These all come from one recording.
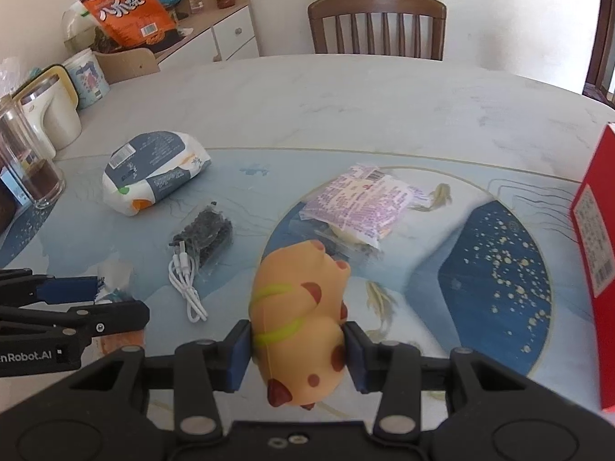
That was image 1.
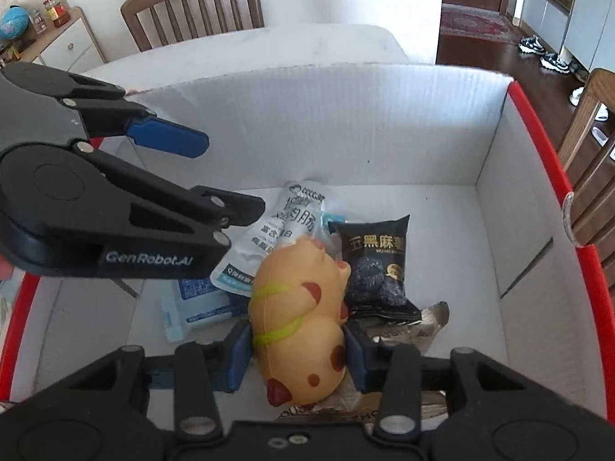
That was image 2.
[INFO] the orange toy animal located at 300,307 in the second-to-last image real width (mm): 37
